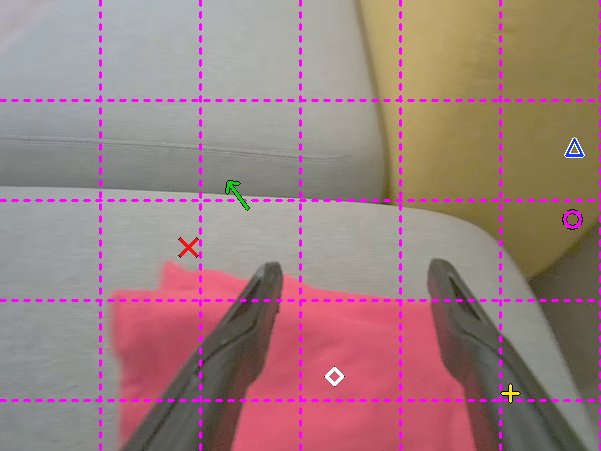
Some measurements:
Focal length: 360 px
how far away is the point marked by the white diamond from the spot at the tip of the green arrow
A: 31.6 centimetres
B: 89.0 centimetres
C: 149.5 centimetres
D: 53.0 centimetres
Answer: A
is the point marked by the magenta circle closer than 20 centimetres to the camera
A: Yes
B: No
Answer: B
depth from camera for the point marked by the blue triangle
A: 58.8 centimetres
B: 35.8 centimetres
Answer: B
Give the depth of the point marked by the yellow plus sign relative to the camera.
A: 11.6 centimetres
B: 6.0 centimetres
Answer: B
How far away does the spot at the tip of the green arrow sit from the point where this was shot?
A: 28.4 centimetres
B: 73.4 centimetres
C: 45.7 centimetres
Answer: C
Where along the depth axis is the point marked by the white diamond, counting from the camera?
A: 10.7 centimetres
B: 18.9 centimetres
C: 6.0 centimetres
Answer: B
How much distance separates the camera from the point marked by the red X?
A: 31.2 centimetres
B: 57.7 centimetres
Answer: A
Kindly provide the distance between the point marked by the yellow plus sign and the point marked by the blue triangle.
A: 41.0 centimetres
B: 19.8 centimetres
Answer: A
